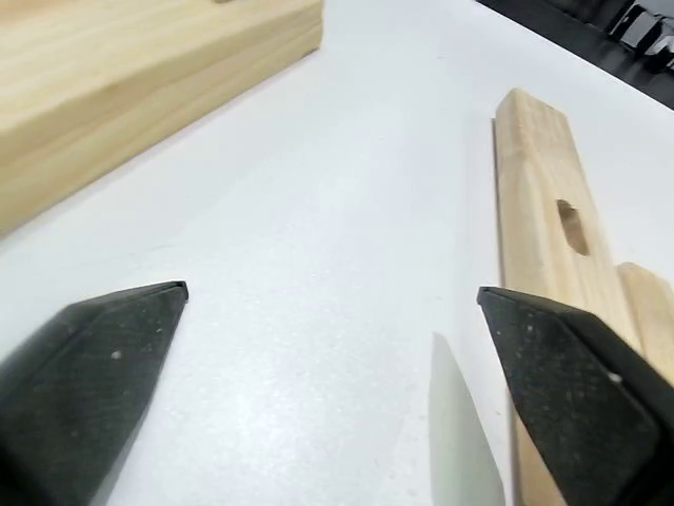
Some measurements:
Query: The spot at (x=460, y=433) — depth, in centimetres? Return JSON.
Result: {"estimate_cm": 9}
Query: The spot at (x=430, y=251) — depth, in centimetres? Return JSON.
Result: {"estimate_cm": 13}
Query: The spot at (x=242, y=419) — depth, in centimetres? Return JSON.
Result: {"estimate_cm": 8}
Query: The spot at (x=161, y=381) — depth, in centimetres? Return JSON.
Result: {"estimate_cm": 8}
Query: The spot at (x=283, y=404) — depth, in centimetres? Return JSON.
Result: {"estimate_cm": 9}
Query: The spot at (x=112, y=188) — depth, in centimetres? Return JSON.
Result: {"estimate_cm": 11}
